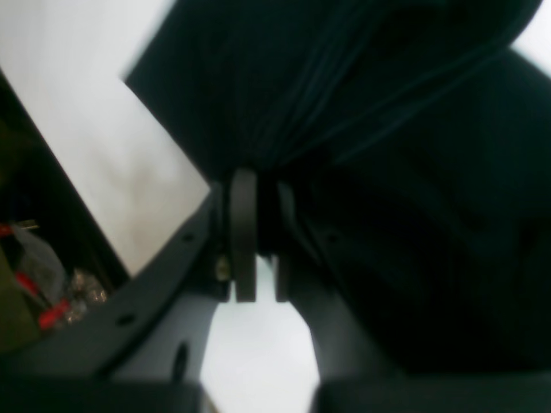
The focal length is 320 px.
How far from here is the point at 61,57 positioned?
25.6 centimetres

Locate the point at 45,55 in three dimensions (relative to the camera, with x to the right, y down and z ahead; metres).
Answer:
(-0.200, -0.132, 0.264)

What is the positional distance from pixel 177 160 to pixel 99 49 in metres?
0.121

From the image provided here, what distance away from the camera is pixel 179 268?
72mm

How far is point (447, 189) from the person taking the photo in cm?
14.3

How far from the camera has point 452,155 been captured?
142 mm

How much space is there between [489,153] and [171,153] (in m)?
0.178

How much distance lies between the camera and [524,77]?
0.433 ft

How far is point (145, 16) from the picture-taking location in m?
0.222

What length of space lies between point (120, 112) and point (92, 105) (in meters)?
0.031

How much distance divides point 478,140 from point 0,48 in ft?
1.330

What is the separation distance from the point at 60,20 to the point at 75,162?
4.97 inches

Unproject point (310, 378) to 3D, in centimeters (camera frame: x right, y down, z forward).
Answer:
(1.9, 9.6, 17.5)

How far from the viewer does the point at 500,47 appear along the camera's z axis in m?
0.134

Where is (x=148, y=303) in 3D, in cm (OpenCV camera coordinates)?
(-2.5, 1.9, 6.1)

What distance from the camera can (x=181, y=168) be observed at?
0.208 m

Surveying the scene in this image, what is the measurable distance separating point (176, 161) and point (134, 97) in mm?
62

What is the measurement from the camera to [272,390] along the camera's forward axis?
0.601 ft

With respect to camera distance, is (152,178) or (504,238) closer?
(504,238)

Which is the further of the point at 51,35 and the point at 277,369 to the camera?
the point at 51,35
